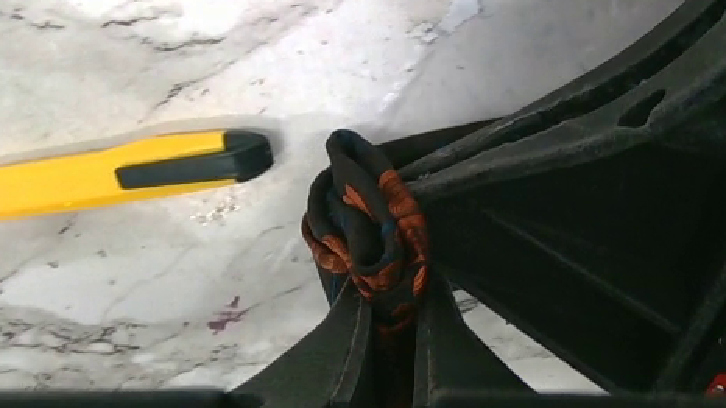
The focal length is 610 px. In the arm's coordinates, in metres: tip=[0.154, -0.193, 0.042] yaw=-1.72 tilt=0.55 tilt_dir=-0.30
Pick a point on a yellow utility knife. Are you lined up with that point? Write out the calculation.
Yellow utility knife: at (175, 162)
Spot straight below the gripper: (399, 237)
Offset right in the image: about -0.057 m
Offset up in the image: about 0.027 m
Image right, in the arm's axes = (cos(yaw), sin(yaw)) = (cos(-1.72), sin(-1.72)) = (-0.149, -0.989)
Image up, in the arm's axes = (-sin(yaw), cos(yaw)) = (0.989, -0.149)
Move = offset right * image right + offset up * image up = -0.057 * (-0.149, -0.989) + 0.027 * (0.989, -0.149) = (0.035, 0.052) m
Target = tip + move = (0.154, -0.193) + (0.035, 0.052) = (0.189, -0.141) m
Length of the move = sqrt(0.035^2 + 0.052^2) = 0.063 m
Lined up (within 0.02 m)? 0.063 >= 0.02, so no
